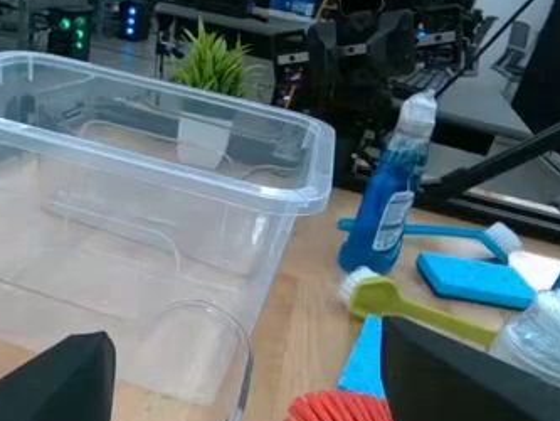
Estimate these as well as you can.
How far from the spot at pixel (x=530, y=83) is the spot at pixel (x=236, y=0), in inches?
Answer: ~180in
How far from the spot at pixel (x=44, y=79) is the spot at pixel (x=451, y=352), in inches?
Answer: ~16in
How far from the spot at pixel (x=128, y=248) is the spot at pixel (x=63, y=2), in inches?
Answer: ~194in
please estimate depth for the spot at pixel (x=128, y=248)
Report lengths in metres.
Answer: ~0.27m
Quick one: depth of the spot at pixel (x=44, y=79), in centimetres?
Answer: ~41cm
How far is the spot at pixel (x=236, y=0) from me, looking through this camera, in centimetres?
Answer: ~118cm
